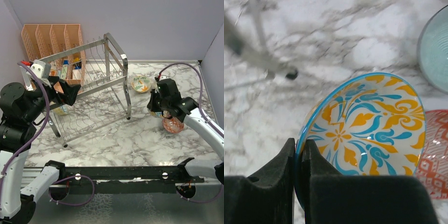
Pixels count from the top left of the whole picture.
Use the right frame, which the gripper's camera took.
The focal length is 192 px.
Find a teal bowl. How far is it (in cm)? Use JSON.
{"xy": [445, 54], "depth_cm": 25.3}
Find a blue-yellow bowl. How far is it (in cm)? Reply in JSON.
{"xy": [372, 122], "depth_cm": 18.4}
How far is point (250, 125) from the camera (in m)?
0.354
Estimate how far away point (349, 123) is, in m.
0.177
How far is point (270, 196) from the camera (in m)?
0.047
